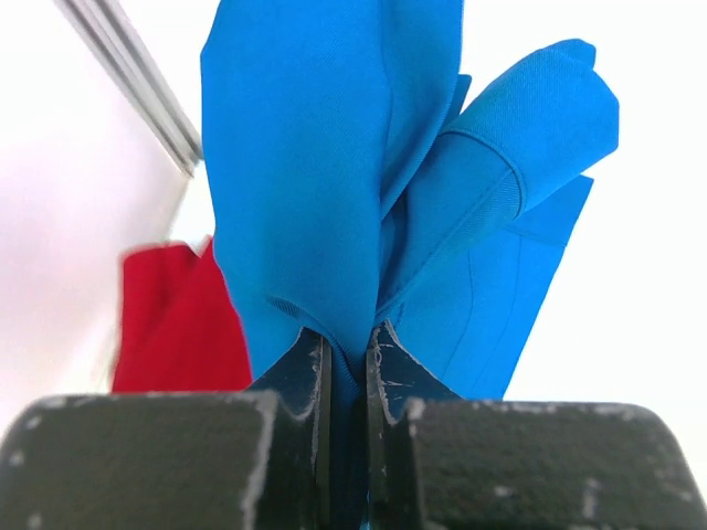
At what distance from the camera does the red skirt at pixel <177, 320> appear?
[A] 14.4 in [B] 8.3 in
A
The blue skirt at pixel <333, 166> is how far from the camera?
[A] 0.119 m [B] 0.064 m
A
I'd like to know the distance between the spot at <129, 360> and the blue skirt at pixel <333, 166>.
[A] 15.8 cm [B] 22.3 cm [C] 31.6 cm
C
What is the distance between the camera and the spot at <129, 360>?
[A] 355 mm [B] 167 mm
A
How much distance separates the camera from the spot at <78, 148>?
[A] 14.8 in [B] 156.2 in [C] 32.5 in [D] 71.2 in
A
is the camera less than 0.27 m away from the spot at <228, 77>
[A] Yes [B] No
A
